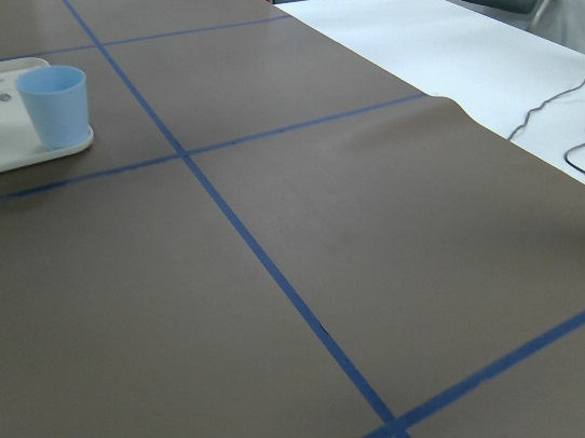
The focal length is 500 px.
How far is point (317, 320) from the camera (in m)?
0.425
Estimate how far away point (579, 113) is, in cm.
95.7
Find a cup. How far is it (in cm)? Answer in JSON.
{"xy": [59, 101], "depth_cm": 56.5}
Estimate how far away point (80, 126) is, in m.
0.607
